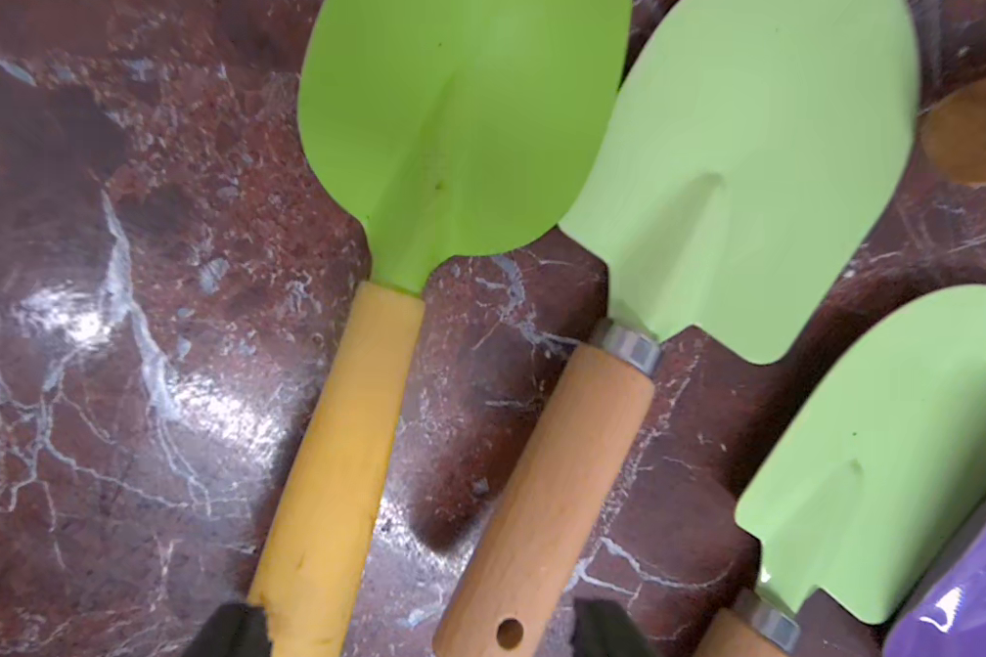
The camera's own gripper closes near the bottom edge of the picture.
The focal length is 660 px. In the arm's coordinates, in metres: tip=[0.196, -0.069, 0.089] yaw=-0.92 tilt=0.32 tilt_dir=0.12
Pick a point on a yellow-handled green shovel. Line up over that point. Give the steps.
Yellow-handled green shovel: pixel (457, 65)
Spot straight below the gripper: (374, 449)
Error right in the image ≈ 0.022 m
Error up in the image ≈ 0.080 m
Image right, in the arm's axes = (cos(yaw), sin(yaw)) = (cos(-0.92), sin(-0.92)) = (0.606, -0.796)
Image up, in the arm's axes = (-sin(yaw), cos(yaw)) = (0.796, 0.606)
Move = error right × image right + error up × image up = 0.022 × (0.606, -0.796) + 0.080 × (0.796, 0.606) = (0.077, 0.031) m
Target = tip + move = (0.196, -0.069) + (0.077, 0.031) = (0.273, -0.038) m
Distance to move = √(0.077² + 0.031²) = 0.083 m
Lined up already (within 0.02 m)? 0.083 ≥ 0.02, so no
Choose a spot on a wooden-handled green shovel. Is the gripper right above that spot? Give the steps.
Wooden-handled green shovel: pixel (751, 148)
Spot straight below the gripper: (374, 449)
Error right in the image ≈ 0.101 m
Error up in the image ≈ 0.061 m
Image right, in the arm's axes = (cos(yaw), sin(yaw)) = (cos(-0.92), sin(-0.92)) = (0.606, -0.796)
Image up, in the arm's axes = (-sin(yaw), cos(yaw)) = (0.796, 0.606)
Move = error right × image right + error up × image up = 0.101 × (0.606, -0.796) + 0.061 × (0.796, 0.606) = (0.110, -0.043) m
Target = tip + move = (0.196, -0.069) + (0.110, -0.043) = (0.306, -0.112) m
Distance to move = √(0.110² + (-0.043)²) = 0.118 m
Lined up (within 0.02 m)? 0.118 ≥ 0.02, so no
